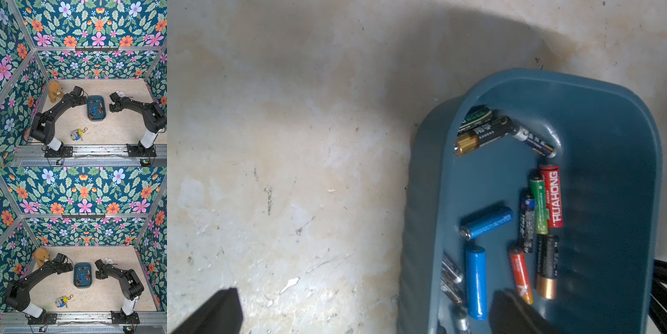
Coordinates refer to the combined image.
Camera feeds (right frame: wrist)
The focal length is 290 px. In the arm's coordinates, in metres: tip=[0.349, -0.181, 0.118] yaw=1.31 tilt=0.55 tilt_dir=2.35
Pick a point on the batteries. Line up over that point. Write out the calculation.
Batteries: pixel (476, 280)
Spot straight below the gripper: (331, 220)
Error right in the image: about 0.107 m
Error up in the image: about -0.049 m
Image right, in the arm's axes = (cos(yaw), sin(yaw)) = (cos(1.31), sin(1.31)) = (0.258, 0.966)
Image up, in the arm's axes = (-sin(yaw), cos(yaw)) = (-0.966, 0.258)
Move = error right * image right + error up * image up = 0.107 * (0.258, 0.966) + (-0.049) * (-0.966, 0.258) = (0.075, 0.091) m
New position = tip + move = (0.349, -0.181) + (0.075, 0.091) = (0.424, -0.090) m
Length of the move = sqrt(0.075^2 + 0.091^2) = 0.118 m
Lined up before the move (within 0.02 m)? 0.118 >= 0.02, so no
